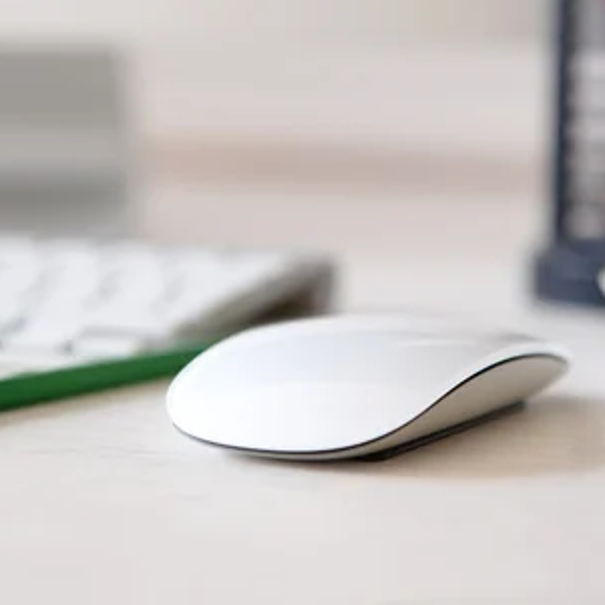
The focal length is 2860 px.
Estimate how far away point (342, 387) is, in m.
0.71
